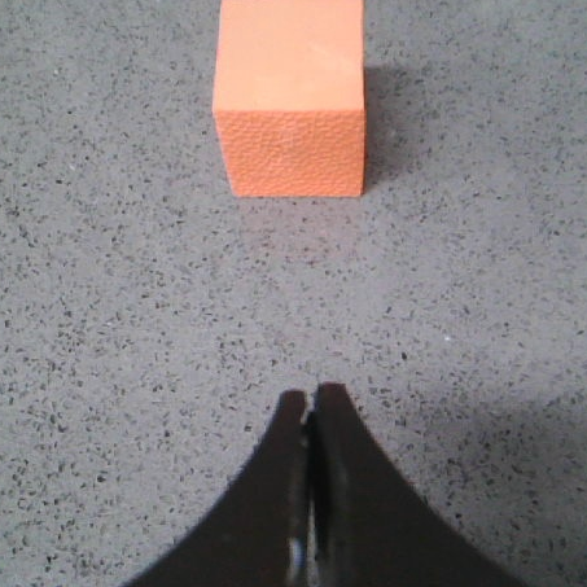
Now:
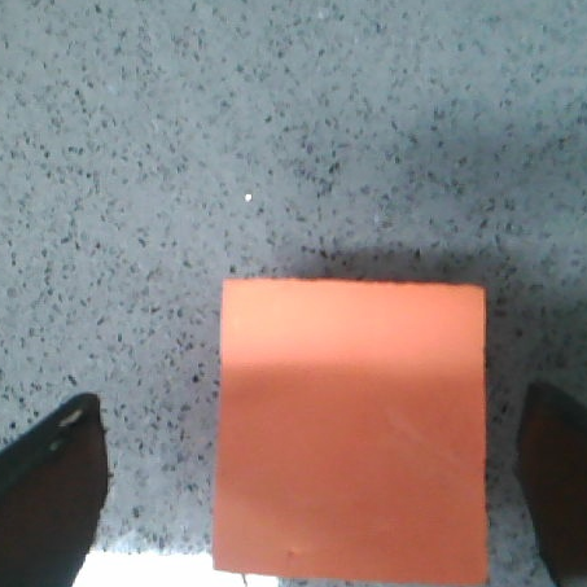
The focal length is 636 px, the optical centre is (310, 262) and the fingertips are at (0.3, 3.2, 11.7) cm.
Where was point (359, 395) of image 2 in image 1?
[294, 38]
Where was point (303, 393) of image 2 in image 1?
[264, 38]
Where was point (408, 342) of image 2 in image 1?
[320, 18]
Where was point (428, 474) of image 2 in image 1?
[331, 67]
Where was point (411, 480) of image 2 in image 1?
[322, 69]
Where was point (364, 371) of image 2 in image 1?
[296, 29]
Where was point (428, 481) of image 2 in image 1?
[331, 70]
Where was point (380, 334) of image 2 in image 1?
[305, 16]
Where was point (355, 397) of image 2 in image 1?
[291, 39]
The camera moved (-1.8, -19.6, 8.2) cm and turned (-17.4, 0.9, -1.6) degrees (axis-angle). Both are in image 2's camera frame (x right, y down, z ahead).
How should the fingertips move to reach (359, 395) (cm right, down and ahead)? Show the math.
Match in image 1: (294, 38)
Lens distortion: small
Corrected for the turn = (294, 38) rotated by (17.4, -0.9, 1.6) degrees = (291, -215)
Parallax in y = -215 − 395 = -610 px
Pixels from centre = -215 − 262 = -477 px
Depth = (focal length × move down − pixels from centre × move ahead) ÷ parallax = (636 × (-19.6) − (-477) × 8.2) ÷ (-610) = (-12465.6 − (-3911.4)) ÷ (-610) = -8554.2 ÷ (-610) = 14.0 cm
Right of the camera = (x − centre x) × depth ÷ focal length = (359 − 310) × 14.0 ÷ 636 = 1.1 cm
Down from the camera = (y − centre y) × depth ÷ focal length = (395 − 262) × 14.0 ÷ 636 = 2.9 cm
From the fingertips = (right, down, depth) − fingertips = (1.1, 2.9, 14.0) − (0.3, 3.2, 11.7) = (0.8, -0.3, 2.3) cm
Would closing now pinch that exact spot? no
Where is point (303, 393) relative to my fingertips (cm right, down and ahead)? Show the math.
Match in image 1: (264, 38)
Lens distortion: small
Corrected for the turn = (264, 38) rotated by (17.4, -0.9, 1.6) degrees = (255, -216)
Parallax in y = -216 − 393 = -609 px
Pixels from centre = -216 − 262 = -478 px
Depth = (focal length × move down − pixels from centre × move ahead) ÷ parallax = (636 × (-19.6) − (-478) × 8.2) ÷ (-609) = (-12465.6 − (-3919.6)) ÷ (-609) = -8546 ÷ (-609) = 14.0 cm
Right of the camera = (x − centre x) × depth ÷ focal length = (303 − 310) × 14.0 ÷ 636 = -0.2 cm
Down from the camera = (y − centre y) × depth ÷ focal length = (393 − 262) × 14.0 ÷ 636 = 2.9 cm
From the fingertips = (right, down, depth) − fingertips = (-0.2, 2.9, 14.0) − (0.3, 3.2, 11.7) = (-0.5, -0.3, 2.3) cm
Would closing now pinch that exact spot? no
